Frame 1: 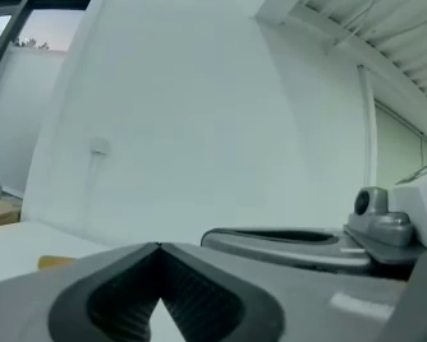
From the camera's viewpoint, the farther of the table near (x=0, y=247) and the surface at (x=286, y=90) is the surface at (x=286, y=90).
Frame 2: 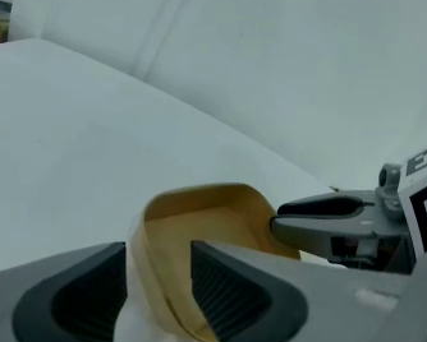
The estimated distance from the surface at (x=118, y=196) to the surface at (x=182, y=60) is thirty-nine centimetres.
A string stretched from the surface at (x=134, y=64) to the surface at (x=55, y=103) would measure twenty-seven centimetres.
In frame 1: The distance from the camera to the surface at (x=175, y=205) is ninety-seven centimetres.
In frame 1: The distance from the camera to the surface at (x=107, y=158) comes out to eighty-seven centimetres.
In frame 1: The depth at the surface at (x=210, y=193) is one hundred two centimetres.
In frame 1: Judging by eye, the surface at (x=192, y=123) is one hundred centimetres from the camera.
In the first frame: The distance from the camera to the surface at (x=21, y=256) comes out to forty-three centimetres.
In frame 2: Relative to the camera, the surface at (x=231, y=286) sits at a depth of nine centimetres.
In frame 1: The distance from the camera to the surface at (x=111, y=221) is eighty-seven centimetres.
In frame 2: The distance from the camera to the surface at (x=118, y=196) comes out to eighteen centimetres.
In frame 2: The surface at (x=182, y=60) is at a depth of forty-two centimetres.
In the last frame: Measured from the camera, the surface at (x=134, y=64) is forty centimetres away.
